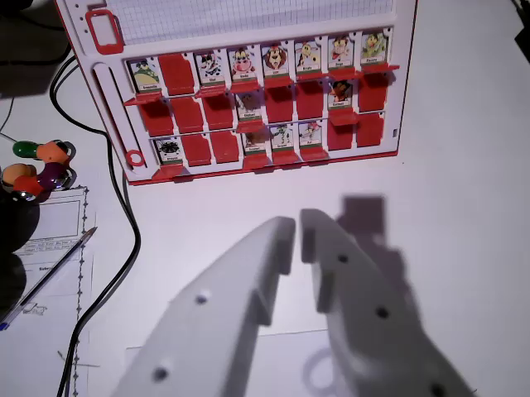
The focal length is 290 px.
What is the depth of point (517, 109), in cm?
33.6
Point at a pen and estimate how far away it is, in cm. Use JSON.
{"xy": [85, 237], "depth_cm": 32.6}
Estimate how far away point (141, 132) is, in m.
0.299
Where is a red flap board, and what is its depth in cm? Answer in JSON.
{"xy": [186, 109], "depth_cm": 28.9}
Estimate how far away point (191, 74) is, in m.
0.272
